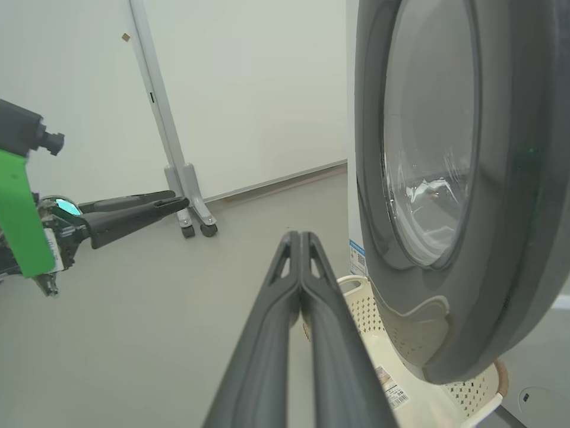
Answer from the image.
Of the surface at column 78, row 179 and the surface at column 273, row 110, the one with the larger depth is the surface at column 273, row 110.
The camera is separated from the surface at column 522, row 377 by 39 cm.
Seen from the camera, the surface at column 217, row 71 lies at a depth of 104 cm.
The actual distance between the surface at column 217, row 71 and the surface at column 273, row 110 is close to 24 cm.
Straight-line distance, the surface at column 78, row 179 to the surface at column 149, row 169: 23 cm.
